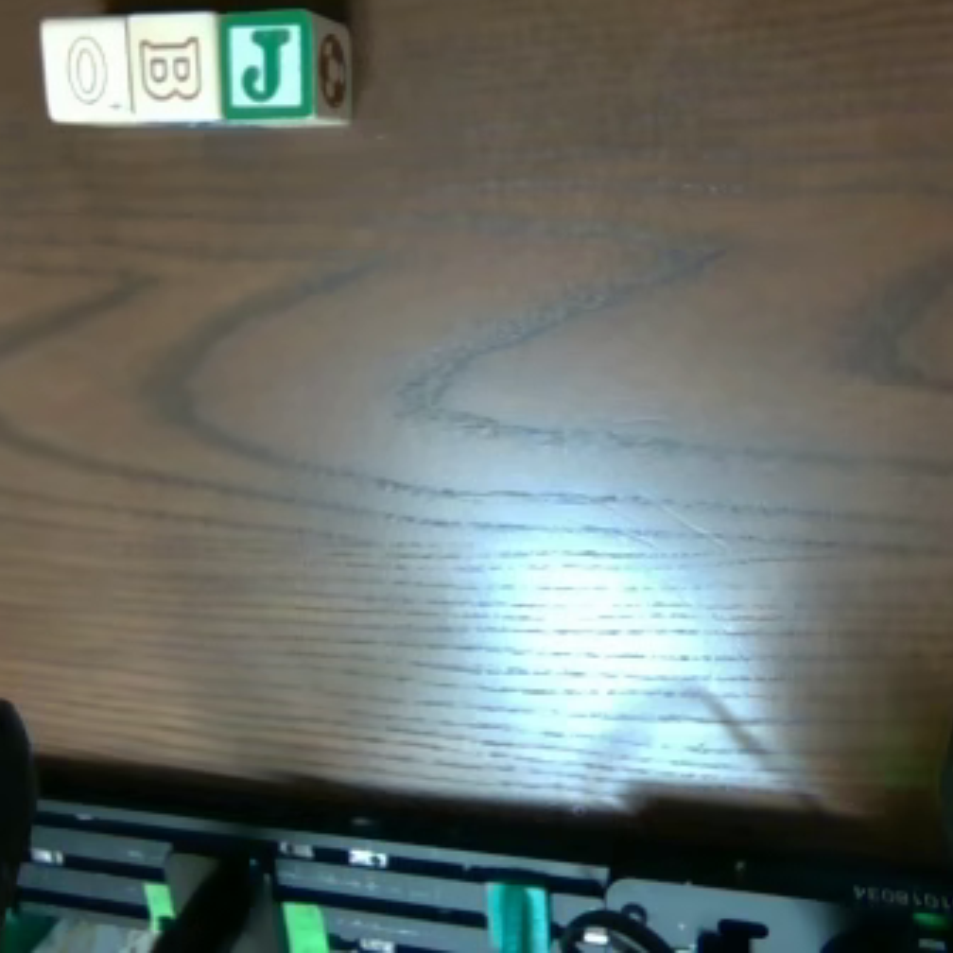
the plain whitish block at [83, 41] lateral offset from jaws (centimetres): 11.8 to the left
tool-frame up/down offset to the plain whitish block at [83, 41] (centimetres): 6.6 up
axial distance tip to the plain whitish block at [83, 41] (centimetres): 23.0
